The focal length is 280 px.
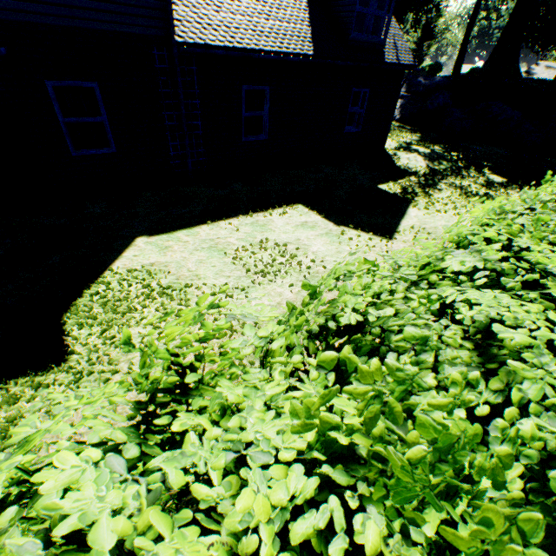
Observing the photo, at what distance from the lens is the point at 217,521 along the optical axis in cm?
215

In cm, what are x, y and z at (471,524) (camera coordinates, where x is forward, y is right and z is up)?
(118, 82, -105)

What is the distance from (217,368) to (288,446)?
109 cm

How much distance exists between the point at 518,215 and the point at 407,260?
81.3 inches

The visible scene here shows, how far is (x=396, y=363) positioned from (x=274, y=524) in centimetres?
76

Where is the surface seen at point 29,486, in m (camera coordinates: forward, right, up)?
(1.42, -1.27, -1.06)

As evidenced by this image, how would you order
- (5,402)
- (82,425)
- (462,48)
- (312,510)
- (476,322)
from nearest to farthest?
(312,510) < (82,425) < (476,322) < (5,402) < (462,48)

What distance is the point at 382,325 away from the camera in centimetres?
190

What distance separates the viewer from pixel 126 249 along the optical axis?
5879 mm

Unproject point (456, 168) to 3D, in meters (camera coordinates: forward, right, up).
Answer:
(11.98, 7.70, 4.70)

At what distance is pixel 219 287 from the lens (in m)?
5.17

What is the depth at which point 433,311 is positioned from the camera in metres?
2.12

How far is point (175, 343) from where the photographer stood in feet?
13.5

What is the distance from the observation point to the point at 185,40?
23.2 feet

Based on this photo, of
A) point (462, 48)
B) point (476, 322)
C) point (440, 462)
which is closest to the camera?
point (440, 462)

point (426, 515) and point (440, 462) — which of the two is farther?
point (426, 515)

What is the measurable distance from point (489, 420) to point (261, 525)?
2.48 metres

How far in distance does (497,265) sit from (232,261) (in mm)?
4401

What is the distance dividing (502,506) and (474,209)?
3.26 meters

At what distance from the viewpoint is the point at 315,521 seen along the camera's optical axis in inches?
34.7

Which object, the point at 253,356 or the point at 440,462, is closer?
the point at 440,462

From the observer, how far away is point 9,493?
3.73ft

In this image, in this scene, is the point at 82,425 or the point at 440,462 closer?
the point at 440,462
